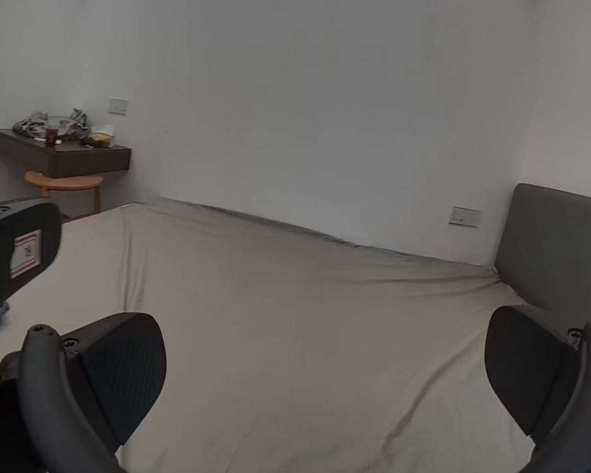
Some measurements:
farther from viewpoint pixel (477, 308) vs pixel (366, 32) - Pixel (366, 32).
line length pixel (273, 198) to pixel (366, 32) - 1.02 meters.
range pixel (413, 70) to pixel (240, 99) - 0.94 meters.
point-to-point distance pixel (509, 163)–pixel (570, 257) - 0.71 meters.
